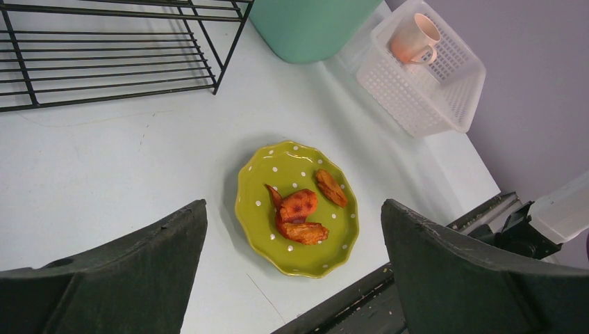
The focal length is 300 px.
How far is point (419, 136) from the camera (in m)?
0.626
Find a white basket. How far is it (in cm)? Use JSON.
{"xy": [442, 80], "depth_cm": 80.0}
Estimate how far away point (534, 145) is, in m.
0.716
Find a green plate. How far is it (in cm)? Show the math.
Pixel: (283, 165)
Endpoints: (246, 164), (348, 255)
Apparent size = √((348 - 246)² + (255 - 164)²) = 137 px
True size ≈ 19.2 cm
Depth = focal length × true size / apparent size = 300 × 19.2 / 137 = 42.0 cm
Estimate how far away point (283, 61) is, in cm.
55.5
